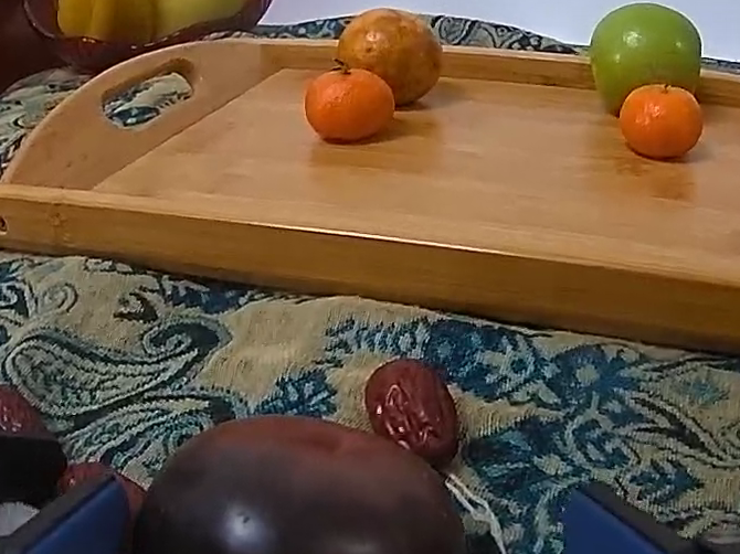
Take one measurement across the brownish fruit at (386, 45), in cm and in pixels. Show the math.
Physical size: about 5.2 cm
Edge pixels: (352, 21), (436, 81)
Size in the image = sqrt((436 - 352)^2 + (81 - 21)^2) = 103 px
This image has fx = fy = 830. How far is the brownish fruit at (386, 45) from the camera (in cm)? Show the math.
Distance = focal length * physical size / size in the image = 830 * 5.2 / 103 = 41.9 cm
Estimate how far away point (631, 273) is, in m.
0.223
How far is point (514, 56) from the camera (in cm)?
45.1
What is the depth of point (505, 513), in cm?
19.2
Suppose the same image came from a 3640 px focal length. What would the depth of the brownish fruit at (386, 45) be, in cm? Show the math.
Distance = focal length * physical size / size in the image = 3640 * 5.2 / 103 = 183.8 cm
